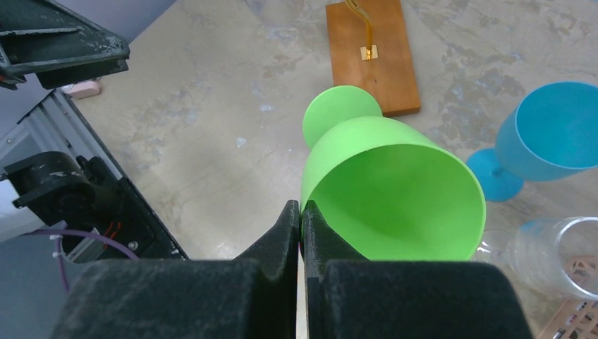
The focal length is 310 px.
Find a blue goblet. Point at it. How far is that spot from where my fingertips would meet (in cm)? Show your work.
Where the fingertips would meet: at (301, 205), depth ≈ 15.0 cm
Blue goblet: at (561, 138), depth ≈ 29.5 cm
Forward = object depth - fingertip depth = 29.5 - 15.0 = 14.5 cm
Right of the fingertips ≈ 25.2 cm
Down from the fingertips ≈ -5.1 cm
Distance = sqrt(forward^2 + right^2 + down^2) = sqrt(14.5^2 + 25.2^2 + (-5.1)^2) = 29.5 cm
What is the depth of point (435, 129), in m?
0.44
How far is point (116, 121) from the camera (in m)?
0.56
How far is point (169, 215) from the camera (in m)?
0.49
